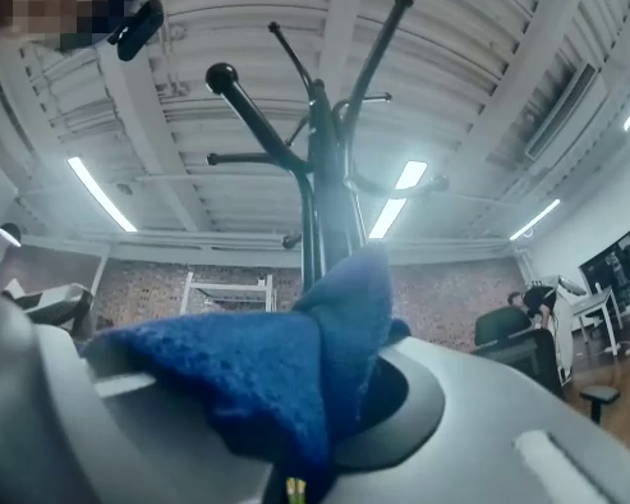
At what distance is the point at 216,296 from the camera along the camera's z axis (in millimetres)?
2533

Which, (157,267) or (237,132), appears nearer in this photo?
(237,132)

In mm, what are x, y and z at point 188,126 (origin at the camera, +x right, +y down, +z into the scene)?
(-1283, -1191, 1493)

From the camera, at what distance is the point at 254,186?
2.28 metres

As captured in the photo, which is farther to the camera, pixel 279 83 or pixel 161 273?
pixel 161 273

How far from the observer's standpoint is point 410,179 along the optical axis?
1.44 metres

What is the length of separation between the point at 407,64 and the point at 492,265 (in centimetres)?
423.9

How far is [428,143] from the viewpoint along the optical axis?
5.584 ft

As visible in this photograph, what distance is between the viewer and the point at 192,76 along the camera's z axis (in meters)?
1.08

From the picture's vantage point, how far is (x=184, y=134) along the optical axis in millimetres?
1572

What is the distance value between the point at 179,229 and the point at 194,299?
1184 mm

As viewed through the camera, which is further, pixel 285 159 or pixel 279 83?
pixel 279 83

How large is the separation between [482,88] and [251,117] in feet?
7.73

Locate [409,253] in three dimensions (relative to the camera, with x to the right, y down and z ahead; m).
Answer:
(1.664, 0.061, 3.186)

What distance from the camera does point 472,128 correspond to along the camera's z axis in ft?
4.74

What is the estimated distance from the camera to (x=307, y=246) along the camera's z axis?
16.9 cm

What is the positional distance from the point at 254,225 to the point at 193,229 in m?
0.93
